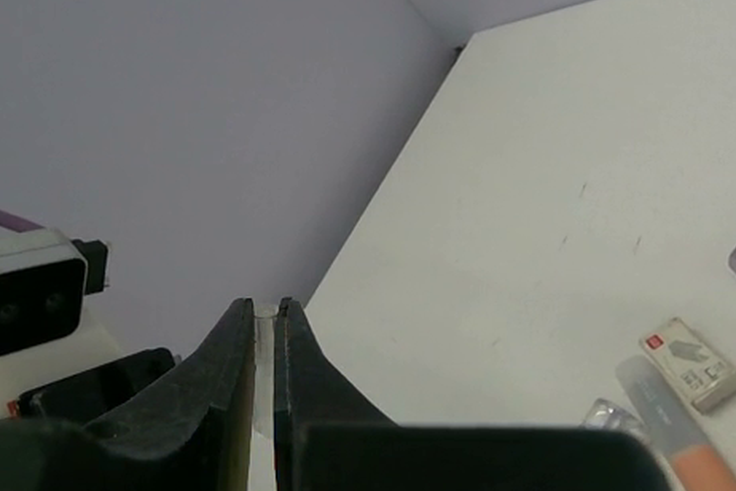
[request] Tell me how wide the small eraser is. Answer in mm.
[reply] I'd estimate 33 mm.
